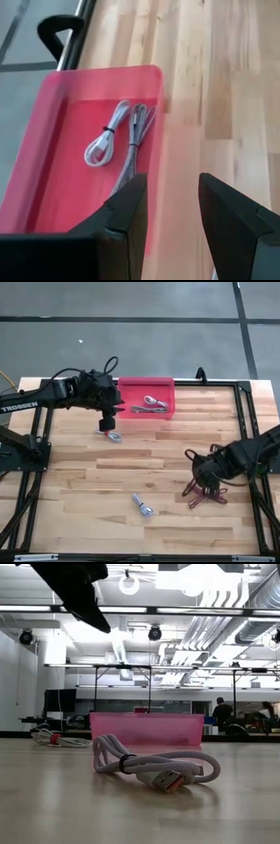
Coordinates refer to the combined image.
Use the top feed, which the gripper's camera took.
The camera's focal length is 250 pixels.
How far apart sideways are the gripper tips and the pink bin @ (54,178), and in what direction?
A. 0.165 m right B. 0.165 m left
B.
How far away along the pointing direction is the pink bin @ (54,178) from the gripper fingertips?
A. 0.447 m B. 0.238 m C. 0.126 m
B.
